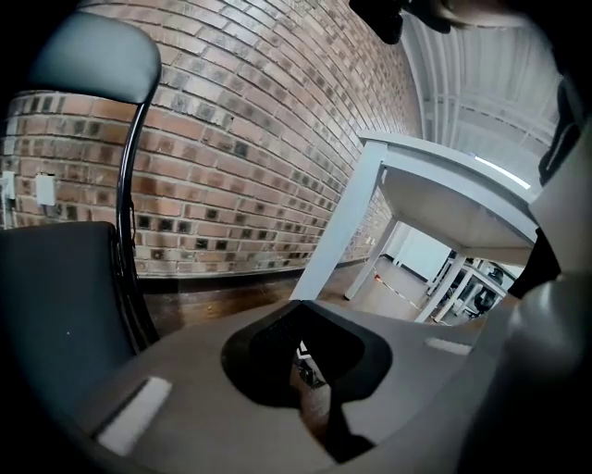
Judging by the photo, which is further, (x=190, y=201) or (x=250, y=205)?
(x=250, y=205)

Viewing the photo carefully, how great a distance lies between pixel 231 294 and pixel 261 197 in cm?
48.2

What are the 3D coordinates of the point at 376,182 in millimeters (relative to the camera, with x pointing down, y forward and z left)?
(-109, 275, -169)

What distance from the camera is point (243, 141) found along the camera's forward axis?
1.286 feet

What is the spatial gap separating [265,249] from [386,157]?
1.994 feet

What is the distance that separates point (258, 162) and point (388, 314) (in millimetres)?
1386

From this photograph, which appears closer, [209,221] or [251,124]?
[251,124]

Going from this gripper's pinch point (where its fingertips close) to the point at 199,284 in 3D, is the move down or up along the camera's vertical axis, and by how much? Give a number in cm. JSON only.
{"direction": "down", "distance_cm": 17.5}

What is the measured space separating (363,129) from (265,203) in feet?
2.49

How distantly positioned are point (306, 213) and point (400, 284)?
2.03 metres

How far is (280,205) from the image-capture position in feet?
2.01

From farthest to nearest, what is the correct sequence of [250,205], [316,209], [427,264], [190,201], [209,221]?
1. [427,264]
2. [316,209]
3. [250,205]
4. [209,221]
5. [190,201]

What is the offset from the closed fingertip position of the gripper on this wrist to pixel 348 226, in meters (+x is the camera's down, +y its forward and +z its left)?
(-0.067, 0.188, -0.101)

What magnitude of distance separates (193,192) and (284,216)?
39.1 cm

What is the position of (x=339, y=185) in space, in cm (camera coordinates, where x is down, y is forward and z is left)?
(-28.3, 80.3, -24.2)

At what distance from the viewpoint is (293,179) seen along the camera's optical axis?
1.929ft

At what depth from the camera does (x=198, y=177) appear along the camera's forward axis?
36.1 centimetres

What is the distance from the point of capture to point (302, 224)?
0.76 metres

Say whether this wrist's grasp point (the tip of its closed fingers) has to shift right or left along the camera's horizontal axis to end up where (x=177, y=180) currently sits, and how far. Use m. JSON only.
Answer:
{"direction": "left", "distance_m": 0.369}

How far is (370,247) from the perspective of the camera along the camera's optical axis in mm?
1933

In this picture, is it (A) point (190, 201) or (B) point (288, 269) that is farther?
(B) point (288, 269)

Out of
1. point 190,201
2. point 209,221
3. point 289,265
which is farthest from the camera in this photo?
point 289,265

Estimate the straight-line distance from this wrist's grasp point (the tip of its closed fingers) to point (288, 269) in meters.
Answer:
0.80

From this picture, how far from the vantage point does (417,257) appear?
264.8cm

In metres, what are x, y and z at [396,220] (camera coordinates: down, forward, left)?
(-0.076, 0.805, -0.637)

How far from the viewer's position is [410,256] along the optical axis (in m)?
2.76

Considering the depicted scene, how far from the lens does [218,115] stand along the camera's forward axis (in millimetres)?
305
